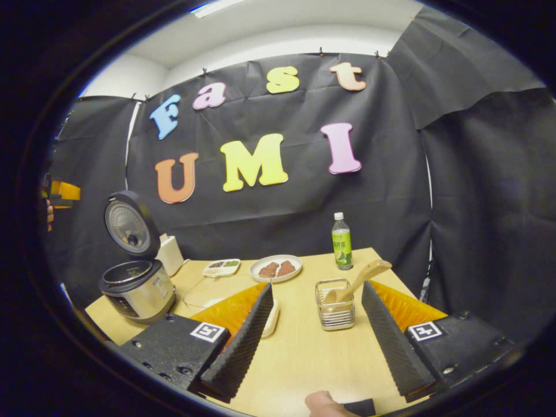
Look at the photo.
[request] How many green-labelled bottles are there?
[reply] Just one
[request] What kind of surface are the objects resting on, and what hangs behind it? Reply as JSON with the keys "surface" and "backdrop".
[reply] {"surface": "light wooden table", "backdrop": "black cloth"}
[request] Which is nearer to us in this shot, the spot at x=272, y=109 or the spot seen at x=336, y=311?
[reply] The spot seen at x=336, y=311
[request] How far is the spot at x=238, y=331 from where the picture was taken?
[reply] 0.076 m
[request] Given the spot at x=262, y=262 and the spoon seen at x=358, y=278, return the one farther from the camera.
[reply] The spot at x=262, y=262
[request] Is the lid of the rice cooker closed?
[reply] No, the lid is standing open.
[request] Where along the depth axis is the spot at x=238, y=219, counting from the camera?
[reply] 0.946 m
